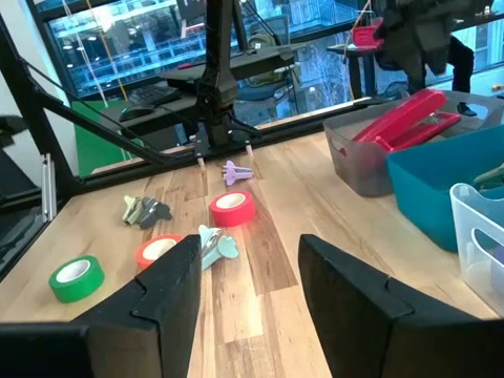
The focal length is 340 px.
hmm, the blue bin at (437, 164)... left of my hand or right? right
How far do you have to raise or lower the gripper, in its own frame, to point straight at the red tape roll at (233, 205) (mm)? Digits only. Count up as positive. -138
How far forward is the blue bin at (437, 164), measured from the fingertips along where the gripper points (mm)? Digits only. 290
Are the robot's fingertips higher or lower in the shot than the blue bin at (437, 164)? lower
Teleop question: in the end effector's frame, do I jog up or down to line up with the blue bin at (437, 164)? down
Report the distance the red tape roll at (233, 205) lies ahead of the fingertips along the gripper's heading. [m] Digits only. 0.356
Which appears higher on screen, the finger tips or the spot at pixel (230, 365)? the finger tips
